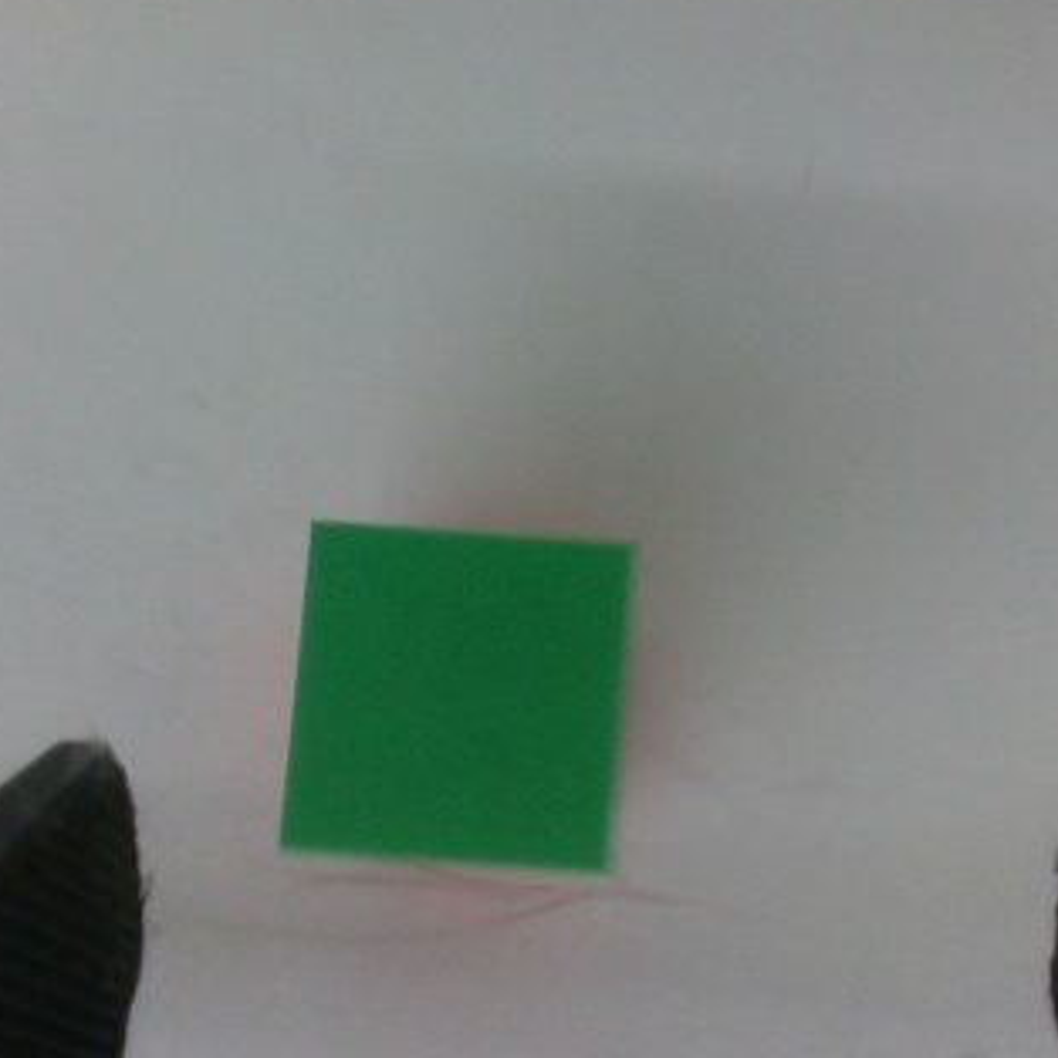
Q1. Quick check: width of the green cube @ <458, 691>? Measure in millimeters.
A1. 52

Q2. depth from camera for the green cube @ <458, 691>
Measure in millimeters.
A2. 238

